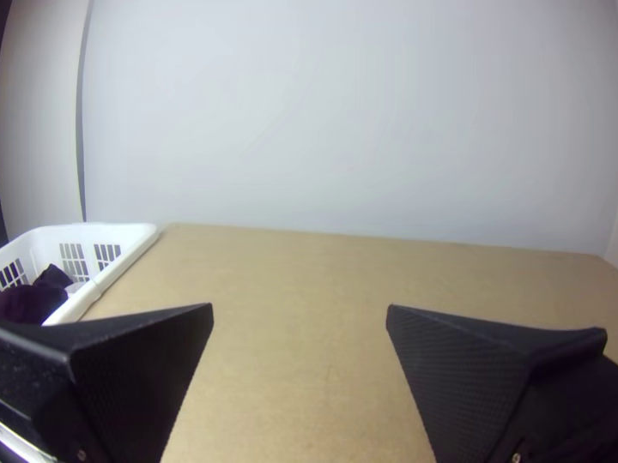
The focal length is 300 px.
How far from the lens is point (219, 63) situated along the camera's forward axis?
56.3 cm

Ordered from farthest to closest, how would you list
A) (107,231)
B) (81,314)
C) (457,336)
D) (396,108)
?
(396,108) → (107,231) → (81,314) → (457,336)

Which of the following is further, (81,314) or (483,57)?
(483,57)

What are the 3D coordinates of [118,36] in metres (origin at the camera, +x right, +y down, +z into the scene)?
(-0.493, -0.518, 0.527)

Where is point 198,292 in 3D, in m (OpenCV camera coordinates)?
(-0.135, 0.075, 0.340)

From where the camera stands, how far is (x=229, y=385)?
0.216 meters

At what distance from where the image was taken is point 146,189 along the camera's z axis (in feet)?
2.188

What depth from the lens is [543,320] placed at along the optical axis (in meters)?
0.315

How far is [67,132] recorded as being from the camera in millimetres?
610

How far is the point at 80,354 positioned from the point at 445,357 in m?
0.086

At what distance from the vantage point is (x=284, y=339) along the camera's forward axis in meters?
0.280

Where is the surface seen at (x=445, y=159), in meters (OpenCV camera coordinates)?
(0.313, -0.167, 0.617)

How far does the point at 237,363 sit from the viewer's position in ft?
0.792

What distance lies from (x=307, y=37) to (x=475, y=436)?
679 millimetres

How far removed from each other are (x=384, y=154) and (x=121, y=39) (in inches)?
28.87

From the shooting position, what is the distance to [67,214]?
2.294 ft

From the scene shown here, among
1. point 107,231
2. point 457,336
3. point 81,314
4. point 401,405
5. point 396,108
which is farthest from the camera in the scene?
point 396,108

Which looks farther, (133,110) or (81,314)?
(133,110)

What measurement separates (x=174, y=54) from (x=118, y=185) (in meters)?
0.371

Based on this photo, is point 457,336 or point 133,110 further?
point 133,110

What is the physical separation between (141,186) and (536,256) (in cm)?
99.0

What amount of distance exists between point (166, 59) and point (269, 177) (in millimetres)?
393

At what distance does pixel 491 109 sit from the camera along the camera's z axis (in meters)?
0.567
